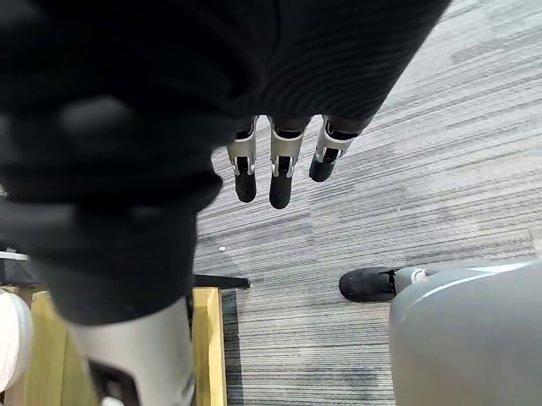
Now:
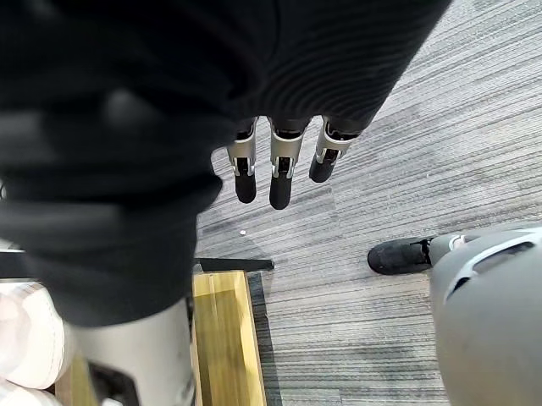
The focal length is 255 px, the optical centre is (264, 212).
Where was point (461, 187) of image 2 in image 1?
[429, 223]
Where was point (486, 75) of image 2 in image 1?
[457, 122]
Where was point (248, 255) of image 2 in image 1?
[225, 271]
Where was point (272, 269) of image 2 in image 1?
[247, 288]
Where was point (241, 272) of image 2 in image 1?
[216, 289]
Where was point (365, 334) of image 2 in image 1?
[332, 360]
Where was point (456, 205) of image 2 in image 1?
[423, 239]
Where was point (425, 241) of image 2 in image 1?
[392, 271]
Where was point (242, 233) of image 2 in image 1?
[221, 250]
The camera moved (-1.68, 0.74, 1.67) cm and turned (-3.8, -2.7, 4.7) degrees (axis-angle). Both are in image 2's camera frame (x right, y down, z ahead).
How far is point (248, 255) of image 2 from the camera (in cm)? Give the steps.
Same point in image 1: (225, 271)
Lens distortion: small
With the camera's turn undone = (225, 271) rotated by (3.8, 2.7, -4.7) degrees = (242, 256)
Parallax in x = 242 − 248 = -6 px, too small to triangulate
Estimated depth ≈ 67.4 cm
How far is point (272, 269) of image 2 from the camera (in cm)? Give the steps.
Same point in image 1: (247, 288)
Lens distortion: small
With the camera's turn undone = (247, 288) rotated by (3.8, 2.7, -4.7) degrees = (265, 270)
Parallax in x = 265 − 272 = -7 px, too small to triangulate
Estimated depth ≈ 63.4 cm
